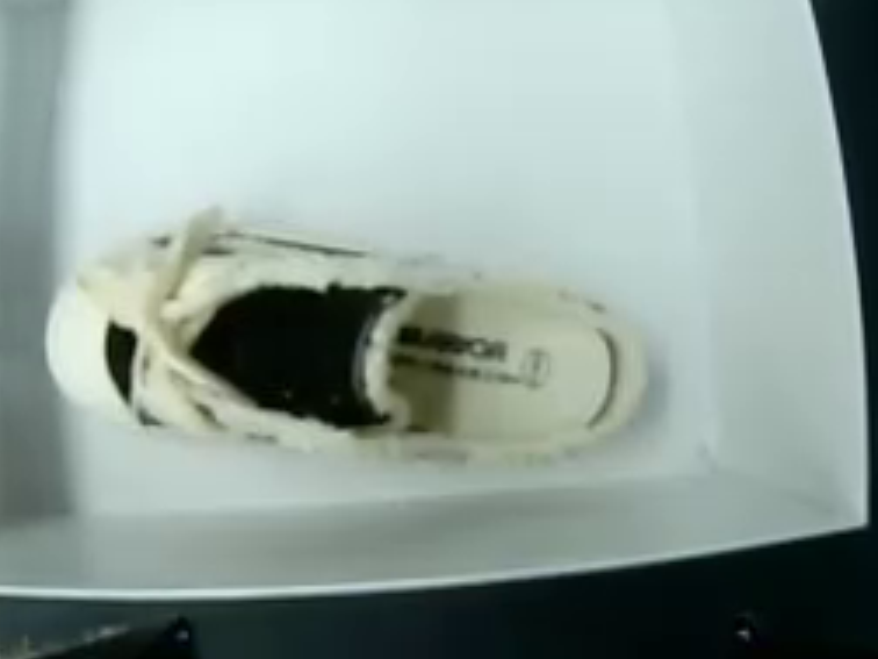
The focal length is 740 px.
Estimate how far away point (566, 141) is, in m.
0.341
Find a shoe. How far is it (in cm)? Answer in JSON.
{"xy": [210, 329], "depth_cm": 28.6}
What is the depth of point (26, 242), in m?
0.338
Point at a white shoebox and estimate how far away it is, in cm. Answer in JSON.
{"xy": [465, 5], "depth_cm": 34.0}
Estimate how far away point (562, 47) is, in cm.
34.1
